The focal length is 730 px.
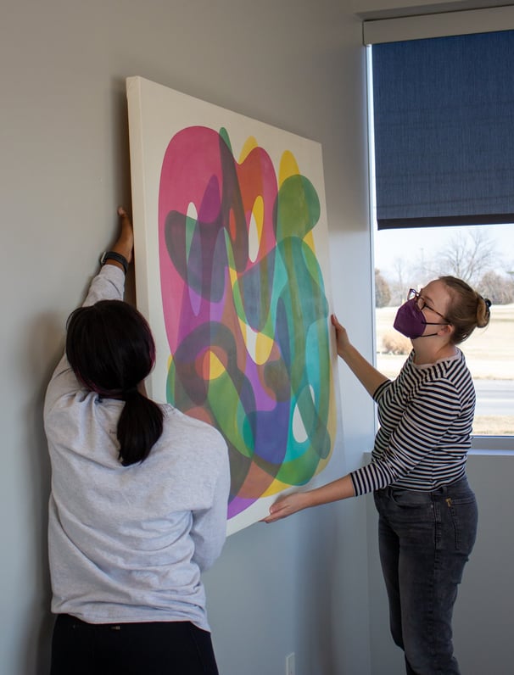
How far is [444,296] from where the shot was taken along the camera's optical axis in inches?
84.7

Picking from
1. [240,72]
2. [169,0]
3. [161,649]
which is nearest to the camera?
[161,649]

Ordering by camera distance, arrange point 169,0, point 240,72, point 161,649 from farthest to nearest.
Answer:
point 240,72 → point 169,0 → point 161,649

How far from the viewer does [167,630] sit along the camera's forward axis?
4.33 feet

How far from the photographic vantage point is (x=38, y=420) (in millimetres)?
1384

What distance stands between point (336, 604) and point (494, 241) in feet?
5.26

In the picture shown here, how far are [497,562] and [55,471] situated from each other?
7.02 feet

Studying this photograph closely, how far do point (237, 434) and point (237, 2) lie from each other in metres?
1.20

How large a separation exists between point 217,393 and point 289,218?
0.65 meters

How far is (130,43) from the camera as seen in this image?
1612 mm

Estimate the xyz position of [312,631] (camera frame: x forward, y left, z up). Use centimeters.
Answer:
(252, -19, -102)

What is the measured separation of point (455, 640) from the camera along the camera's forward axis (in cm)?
290

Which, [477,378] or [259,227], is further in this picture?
[477,378]

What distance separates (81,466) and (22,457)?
0.13m

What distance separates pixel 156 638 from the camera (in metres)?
1.30

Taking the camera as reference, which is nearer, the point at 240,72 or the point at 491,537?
the point at 240,72

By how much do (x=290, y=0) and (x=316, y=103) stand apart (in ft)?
1.16

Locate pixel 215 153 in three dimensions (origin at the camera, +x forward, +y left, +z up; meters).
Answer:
(1.81, 0.10, 0.46)

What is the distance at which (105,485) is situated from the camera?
1.29 meters

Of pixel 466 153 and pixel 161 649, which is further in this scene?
pixel 466 153

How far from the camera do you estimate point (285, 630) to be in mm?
2322

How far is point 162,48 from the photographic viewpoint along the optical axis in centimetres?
172

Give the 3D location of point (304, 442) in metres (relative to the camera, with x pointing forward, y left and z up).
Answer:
(2.19, -0.14, -0.31)
